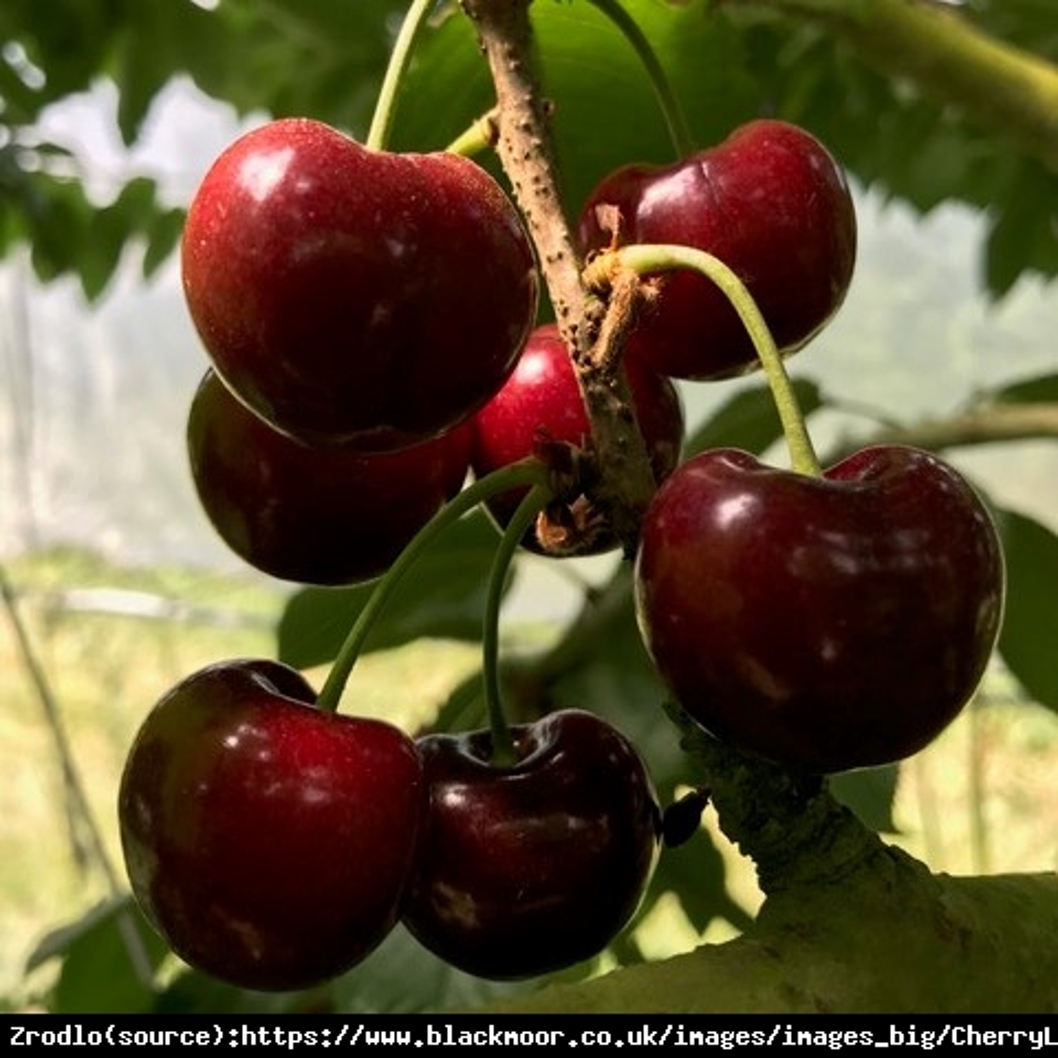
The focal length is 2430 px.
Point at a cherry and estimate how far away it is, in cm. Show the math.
Position in the image: (821, 600)
Endpoints: (635, 587), (997, 618)
Size in pixels = √((997 − 635)² + (618 − 587)²) = 363 px
True size ≈ 2.7 cm
Distance from the camera = focal length × true size ÷ size in pixels = 2430 × 2.7 ÷ 363 = 18.1 cm
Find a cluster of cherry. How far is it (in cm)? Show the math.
Position in the image: (457, 397)
Endpoints: (225, 979), (801, 133)
Size in pixels = √((801 − 225)² + (979 − 133)²) = 1023 px
True size ≈ 8.1 cm
Distance from the camera = focal length × true size ÷ size in pixels = 2430 × 8.1 ÷ 1023 = 19.2 cm
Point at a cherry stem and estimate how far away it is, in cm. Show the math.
Position in the image: (494, 620)
Endpoints: (492, 761), (534, 486)
Size in pixels = √((534 − 492)² + (761 − 486)²) = 278 px
True size ≈ 2.3 cm
Distance from the camera = focal length × true size ÷ size in pixels = 2430 × 2.3 ÷ 278 = 20.1 cm
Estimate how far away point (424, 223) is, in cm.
18.5
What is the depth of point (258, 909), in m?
0.192
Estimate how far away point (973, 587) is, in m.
0.180
